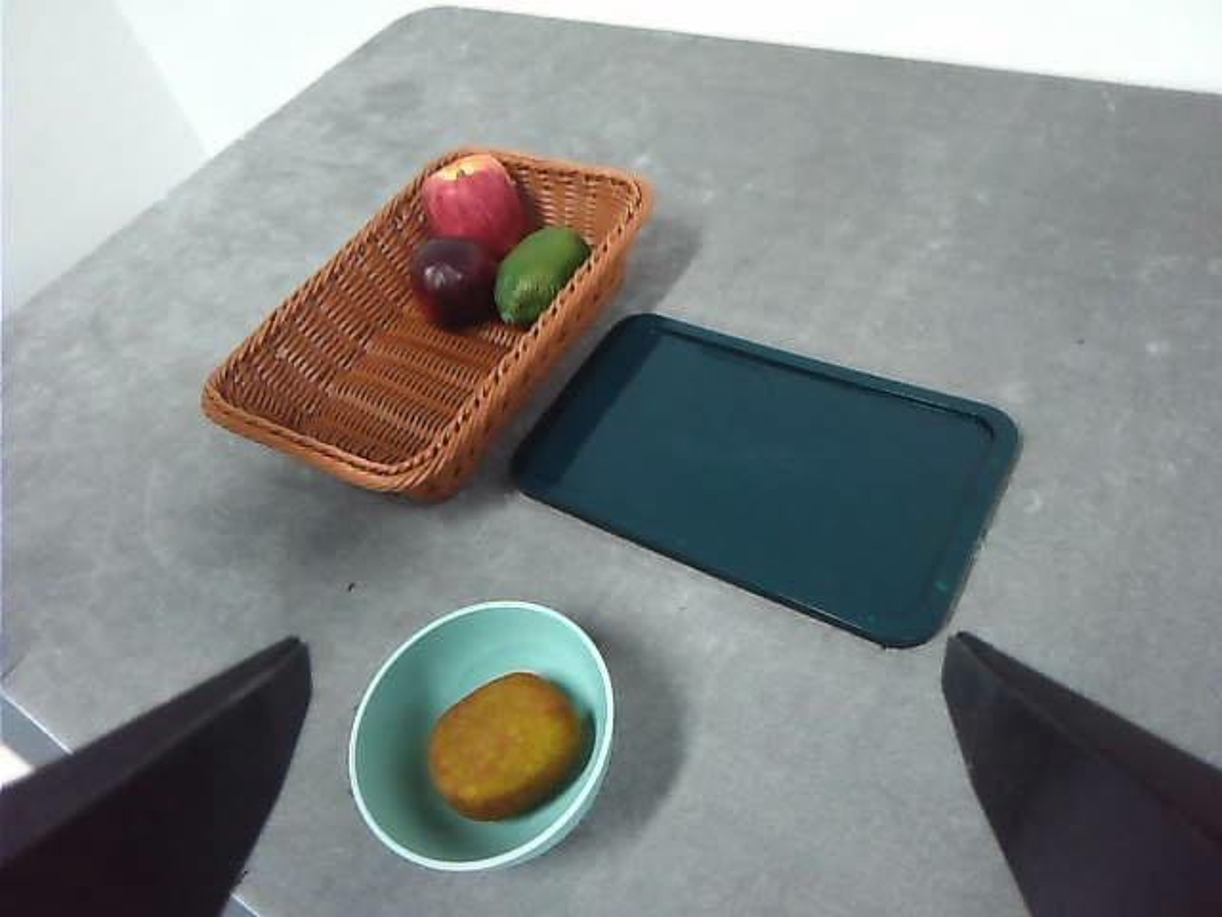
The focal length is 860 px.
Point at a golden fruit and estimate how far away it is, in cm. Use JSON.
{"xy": [505, 744], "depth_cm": 39.1}
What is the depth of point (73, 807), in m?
0.079
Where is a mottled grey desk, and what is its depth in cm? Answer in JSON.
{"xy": [1146, 346], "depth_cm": 51.1}
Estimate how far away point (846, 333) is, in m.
0.561
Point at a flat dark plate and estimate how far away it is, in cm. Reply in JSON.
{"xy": [772, 470], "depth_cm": 50.0}
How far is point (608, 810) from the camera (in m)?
0.407
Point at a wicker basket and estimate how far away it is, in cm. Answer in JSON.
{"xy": [365, 381], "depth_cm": 60.1}
